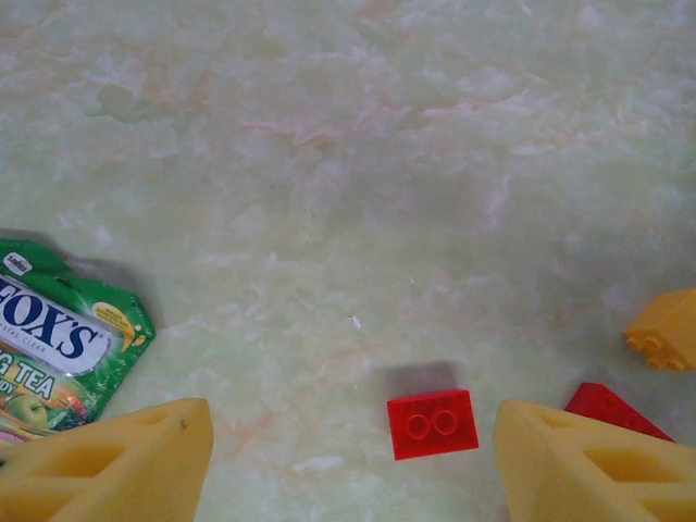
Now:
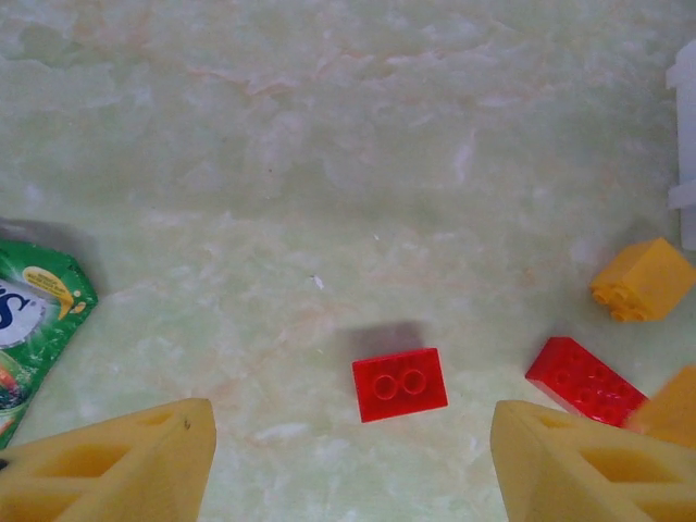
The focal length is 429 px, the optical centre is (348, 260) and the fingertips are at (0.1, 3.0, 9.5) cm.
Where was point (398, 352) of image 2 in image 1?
[431, 392]
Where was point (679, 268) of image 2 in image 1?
out of view
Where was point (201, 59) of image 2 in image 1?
[253, 113]
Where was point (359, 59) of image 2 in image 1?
[397, 111]
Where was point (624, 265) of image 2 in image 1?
[659, 313]
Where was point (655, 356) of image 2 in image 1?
[691, 407]
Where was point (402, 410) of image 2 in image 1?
[434, 450]
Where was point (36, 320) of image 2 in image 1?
[103, 351]
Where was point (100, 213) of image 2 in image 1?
[160, 254]
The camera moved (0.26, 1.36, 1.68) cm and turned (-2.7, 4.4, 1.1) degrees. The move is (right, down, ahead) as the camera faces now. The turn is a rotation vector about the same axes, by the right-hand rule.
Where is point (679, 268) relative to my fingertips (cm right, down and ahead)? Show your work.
Same point in image 1: out of view, so can't triangulate
Depth ≈ 24.6 cm
Right of the camera ≈ 19.3 cm
Down from the camera ≈ 0.4 cm
From the fingertips = (right, down, depth) - fingertips = (19.3, 0.4, 24.6) - (0.1, 3.0, 9.5) = (19.2, -2.6, 15.1) cm
Would the fingertips close on that exact spot? no
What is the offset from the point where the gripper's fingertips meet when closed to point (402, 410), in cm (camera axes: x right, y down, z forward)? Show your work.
Same point in image 1: (434, 450)
Lens distortion: small
Corrected for the turn = (434, 450) rotated by (2.7, -4.4, -1.1) degrees = (402, 423)
Disparity in y = 423 - 410 = 13 px
Pixels from centre = 423 - 260 = 163 px
Depth = (focal length · move down - pixels from centre · move ahead) / disparity = (429 · 1.36 - 163 · 1.68) / 13 = (583.44 - 273.84) / 13 = 309.6 / 13 = 23.8 cm
Right of the camera = (x - centre x) · depth / focal length = (402 - 348) · 23.8 / 429 = 3.0 cm
Down from the camera = (y - centre y) · depth / focal length = (410 - 260) · 23.8 / 429 = 8.3 cm
From the fingertips = (right, down, depth) - fingertips = (3.0, 8.3, 23.8) - (0.1, 3.0, 9.5) = (2.9, 5.3, 14.3) cm
Would the fingertips close on that exact spot? no
